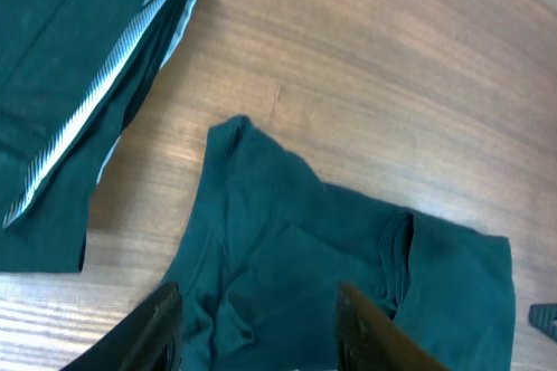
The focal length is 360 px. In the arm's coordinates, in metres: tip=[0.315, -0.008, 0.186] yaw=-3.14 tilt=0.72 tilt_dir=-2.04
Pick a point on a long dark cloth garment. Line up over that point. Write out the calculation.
Long dark cloth garment: at (35, 43)
Going straight down, the gripper lands at: (162, 255)
Offset right in the picture ≈ -0.085 m
Offset up in the picture ≈ 0.119 m
Picture right, in the arm's axes = (cos(yaw), sin(yaw)) = (cos(-3.14), sin(-3.14)) = (-1.000, -0.002)
Picture up, in the arm's axes = (-sin(yaw), cos(yaw)) = (0.002, -1.000)
Move = offset right × picture right + offset up × picture up = -0.085 × (-1.000, -0.002) + 0.119 × (0.002, -1.000) = (0.085, -0.119) m
New position = tip + move = (0.315, -0.008) + (0.085, -0.119) = (0.400, -0.127) m
Length of the move = √(0.085² + (-0.119)²) = 0.146 m
Lined up before the move (within 0.02 m)? 0.146 ≥ 0.02, so no
